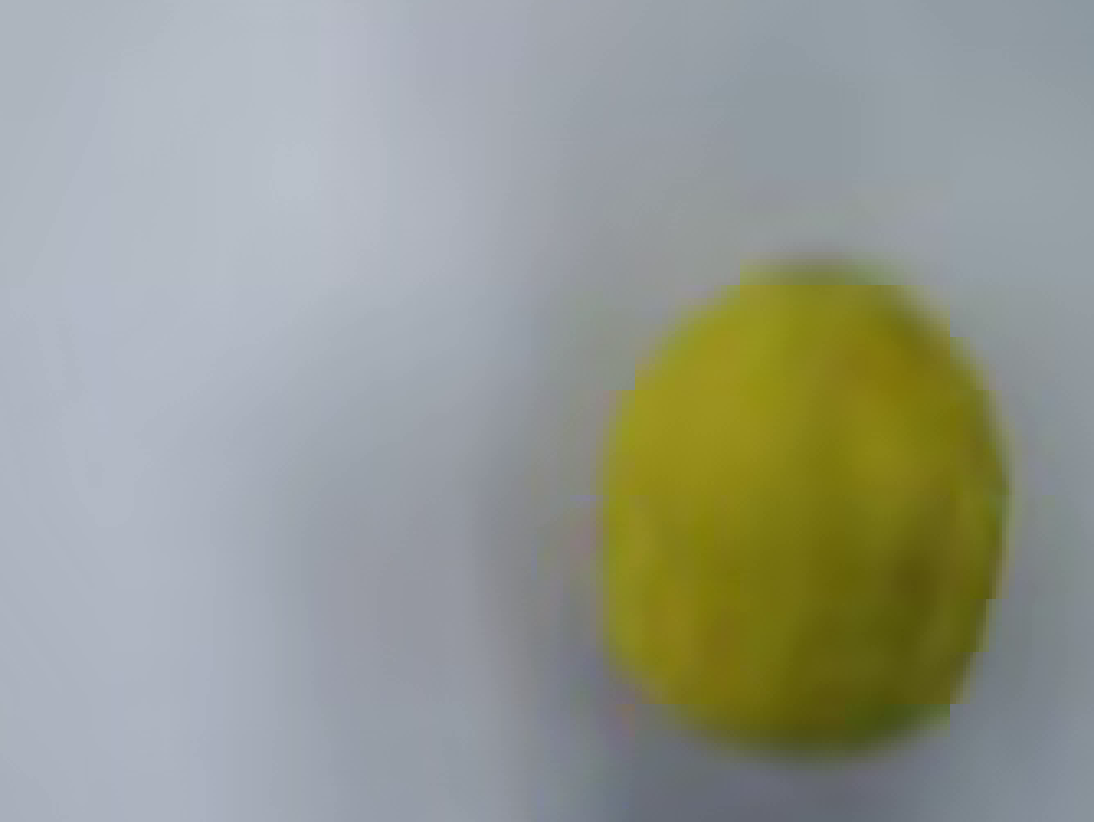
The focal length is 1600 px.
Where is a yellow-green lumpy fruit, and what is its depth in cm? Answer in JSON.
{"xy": [807, 509], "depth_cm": 22.3}
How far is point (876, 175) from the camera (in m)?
0.271
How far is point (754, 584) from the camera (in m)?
0.226
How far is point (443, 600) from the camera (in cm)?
29.8
